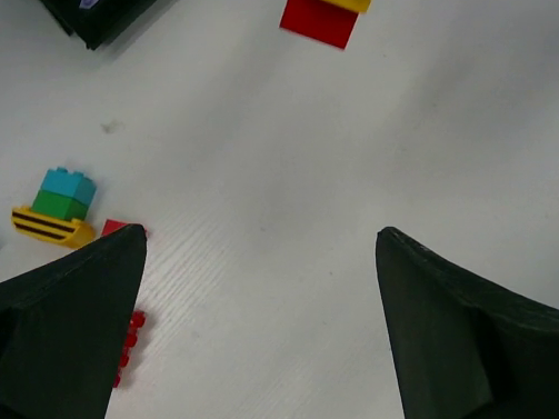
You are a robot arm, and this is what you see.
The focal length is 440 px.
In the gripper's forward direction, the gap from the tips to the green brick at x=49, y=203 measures 134 mm.
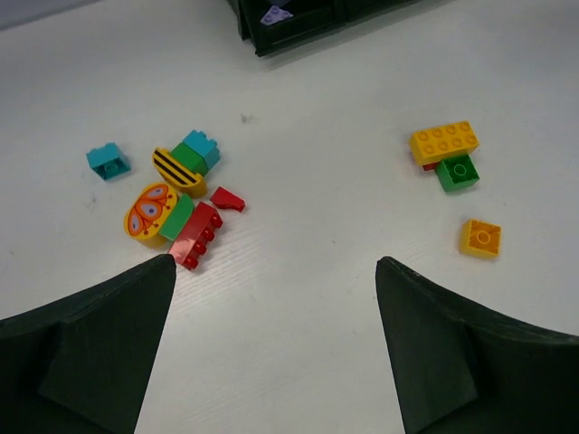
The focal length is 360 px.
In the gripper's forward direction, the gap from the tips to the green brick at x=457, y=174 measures 195 mm.
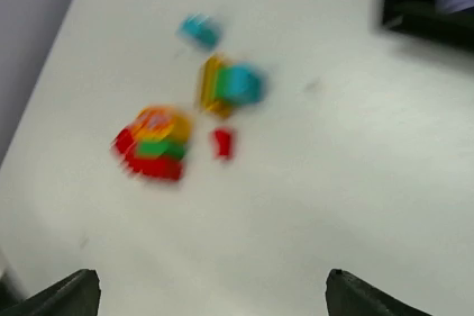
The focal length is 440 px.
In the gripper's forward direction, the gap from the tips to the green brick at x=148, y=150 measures 305 mm.
